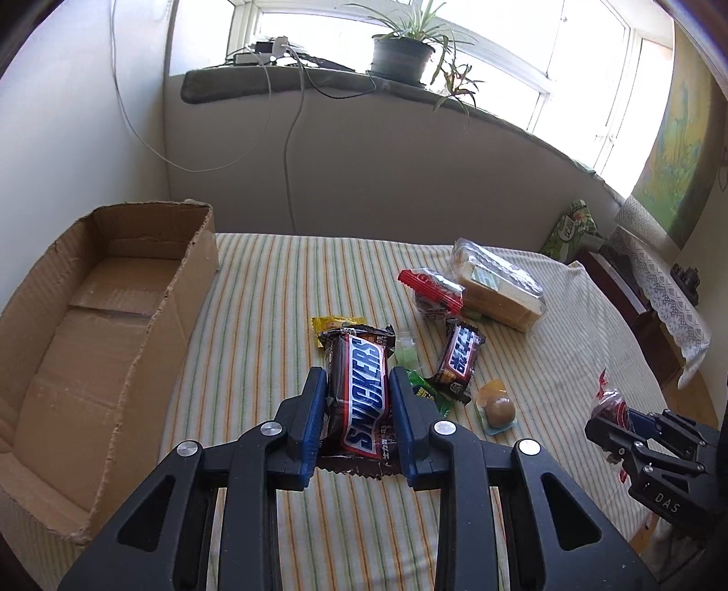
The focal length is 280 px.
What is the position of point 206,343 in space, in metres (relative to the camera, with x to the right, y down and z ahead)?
(-0.118, 0.036, 0.187)

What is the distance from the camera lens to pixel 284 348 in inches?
7.93

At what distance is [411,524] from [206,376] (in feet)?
0.545

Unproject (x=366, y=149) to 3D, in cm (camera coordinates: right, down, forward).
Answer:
(0.8, -32.0, 56.1)

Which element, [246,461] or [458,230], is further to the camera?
[458,230]

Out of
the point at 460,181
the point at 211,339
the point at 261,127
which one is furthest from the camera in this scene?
the point at 460,181

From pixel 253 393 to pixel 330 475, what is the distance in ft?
0.242

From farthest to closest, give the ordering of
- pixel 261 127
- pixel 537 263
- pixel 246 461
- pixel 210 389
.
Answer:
pixel 261 127
pixel 537 263
pixel 210 389
pixel 246 461

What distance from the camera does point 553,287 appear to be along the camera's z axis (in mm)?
352

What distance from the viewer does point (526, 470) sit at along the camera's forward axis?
5.5 centimetres

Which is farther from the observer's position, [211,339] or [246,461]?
[211,339]

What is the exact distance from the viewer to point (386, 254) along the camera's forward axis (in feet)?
1.030

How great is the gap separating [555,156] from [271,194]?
813 millimetres

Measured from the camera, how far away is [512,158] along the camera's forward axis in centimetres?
62.8

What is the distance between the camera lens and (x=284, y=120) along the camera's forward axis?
0.482m

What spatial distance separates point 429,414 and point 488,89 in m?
1.670

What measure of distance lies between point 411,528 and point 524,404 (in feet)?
0.477

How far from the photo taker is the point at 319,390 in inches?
4.01

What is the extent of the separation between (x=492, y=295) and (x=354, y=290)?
0.441 feet

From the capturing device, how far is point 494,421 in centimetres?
18.1

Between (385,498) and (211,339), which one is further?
(211,339)

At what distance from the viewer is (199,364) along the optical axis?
0.568 ft

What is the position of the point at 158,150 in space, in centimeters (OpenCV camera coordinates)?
(-43.8, -31.6, 42.5)
